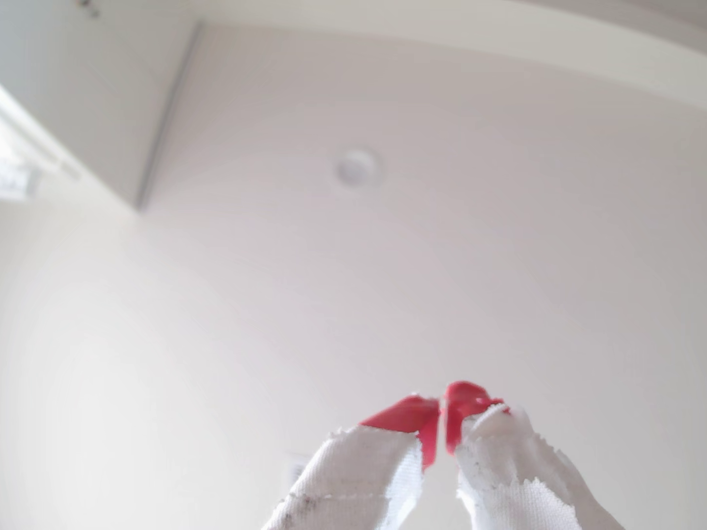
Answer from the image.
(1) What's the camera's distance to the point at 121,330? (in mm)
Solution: 714 millimeters.
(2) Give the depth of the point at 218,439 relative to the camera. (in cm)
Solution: 69.3 centimeters.
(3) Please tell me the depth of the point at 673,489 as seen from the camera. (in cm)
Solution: 63.5 centimeters.
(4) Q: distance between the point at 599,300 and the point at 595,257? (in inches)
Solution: 2.0 inches.
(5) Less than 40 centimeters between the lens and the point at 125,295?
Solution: Nope.
